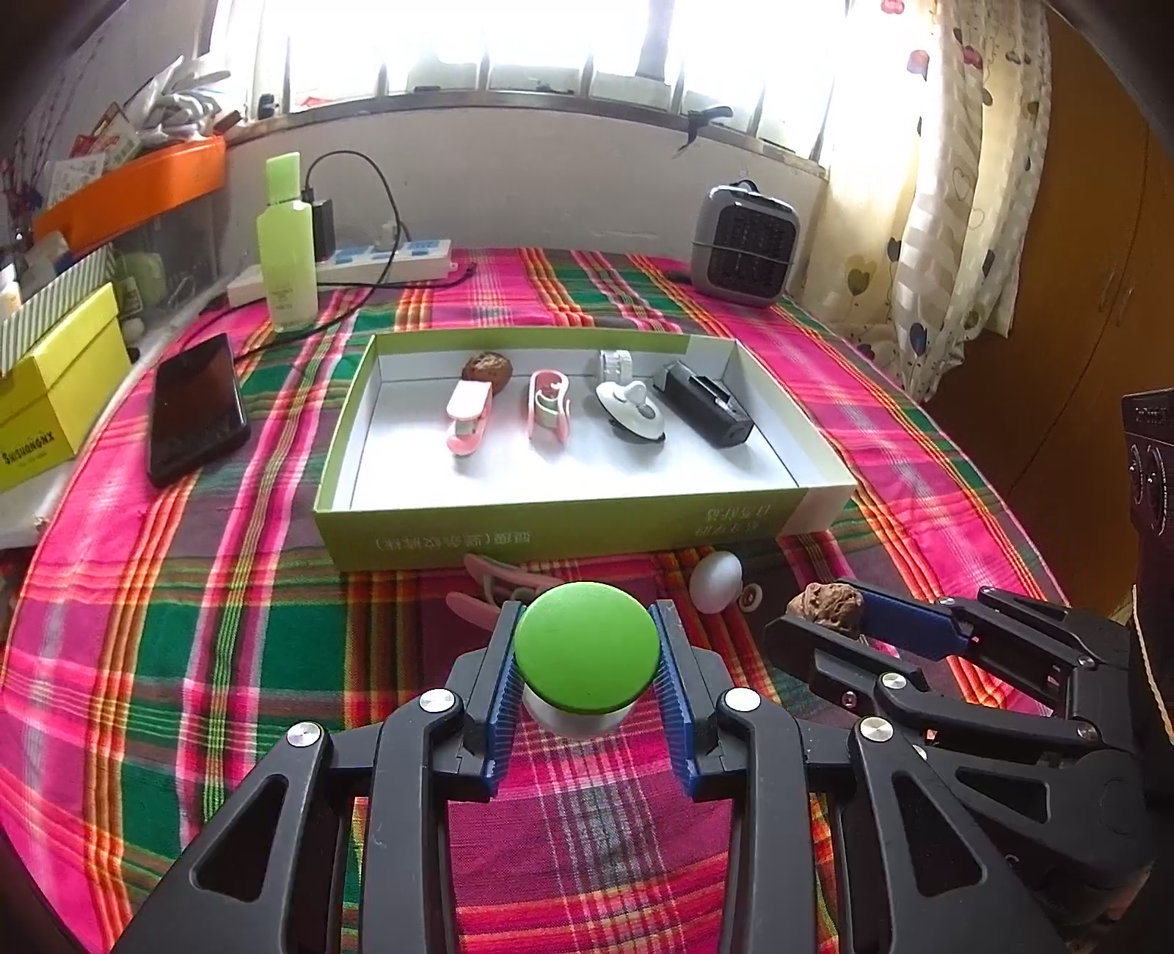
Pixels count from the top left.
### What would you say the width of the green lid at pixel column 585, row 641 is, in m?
0.032m

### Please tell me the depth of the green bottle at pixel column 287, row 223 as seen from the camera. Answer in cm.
24.3cm

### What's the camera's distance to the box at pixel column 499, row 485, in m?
0.210m

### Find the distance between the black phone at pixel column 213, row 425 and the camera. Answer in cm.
20.0cm

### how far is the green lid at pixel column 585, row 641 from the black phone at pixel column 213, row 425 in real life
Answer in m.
0.257m

